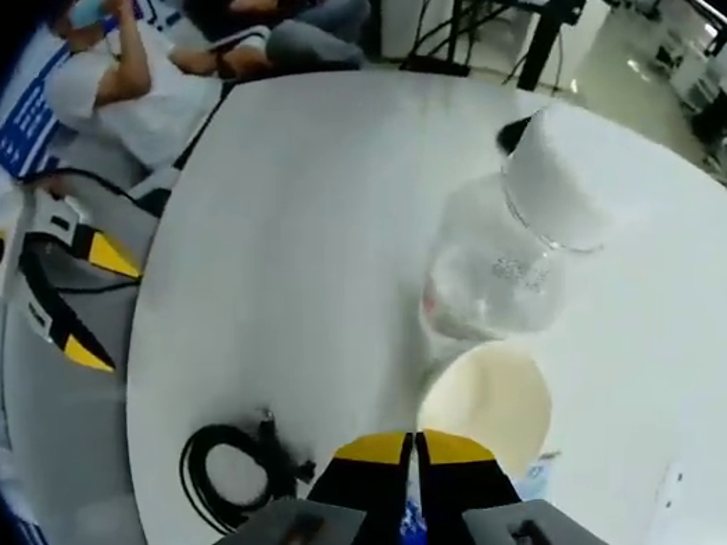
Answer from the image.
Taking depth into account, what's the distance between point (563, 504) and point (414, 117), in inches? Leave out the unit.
15.7
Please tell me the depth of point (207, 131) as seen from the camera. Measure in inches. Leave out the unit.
12.4
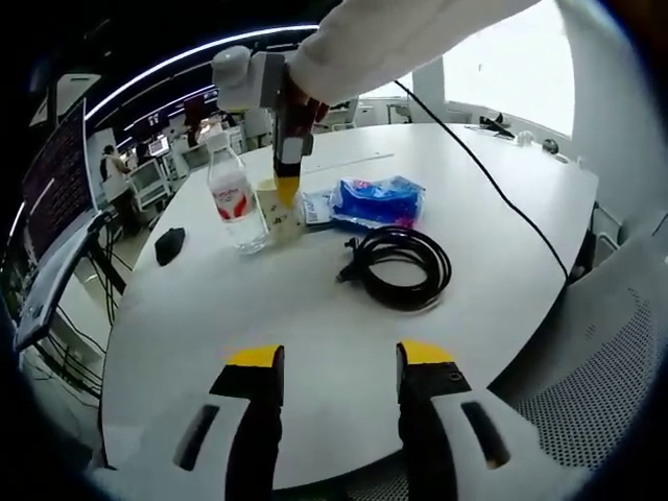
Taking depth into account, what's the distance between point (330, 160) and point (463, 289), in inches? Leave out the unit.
21.3
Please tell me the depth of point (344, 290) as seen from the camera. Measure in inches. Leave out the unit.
9.4
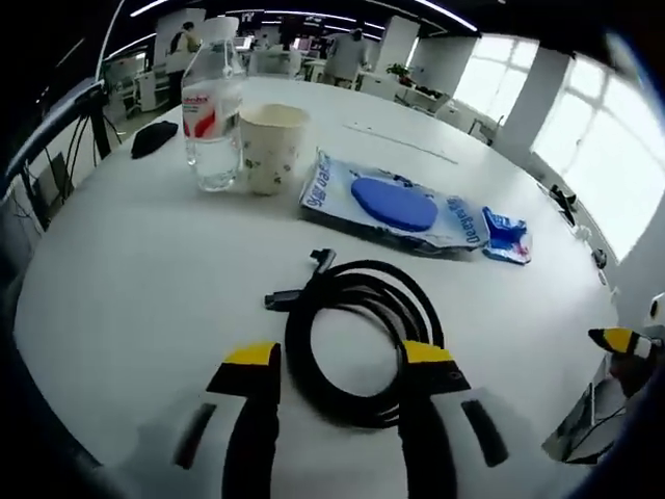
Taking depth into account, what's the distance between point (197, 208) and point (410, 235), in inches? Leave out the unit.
8.4
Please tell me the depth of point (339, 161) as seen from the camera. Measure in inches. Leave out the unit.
10.4
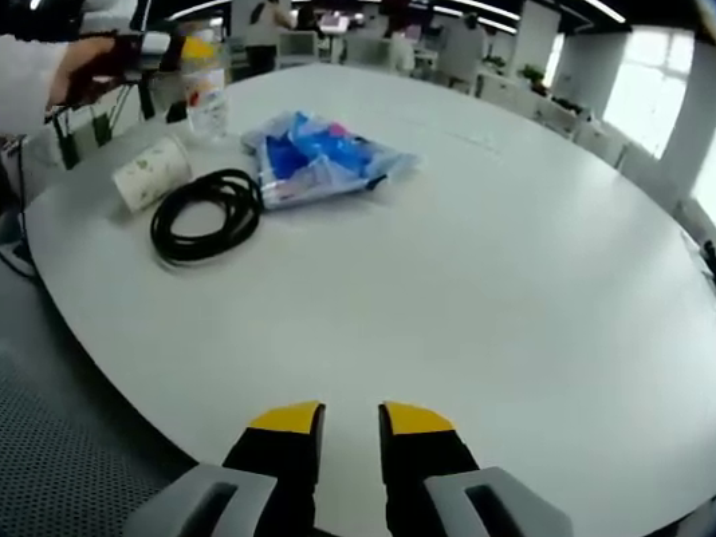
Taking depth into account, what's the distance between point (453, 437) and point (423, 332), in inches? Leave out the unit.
4.4
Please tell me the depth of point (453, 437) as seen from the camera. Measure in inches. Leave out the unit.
3.0
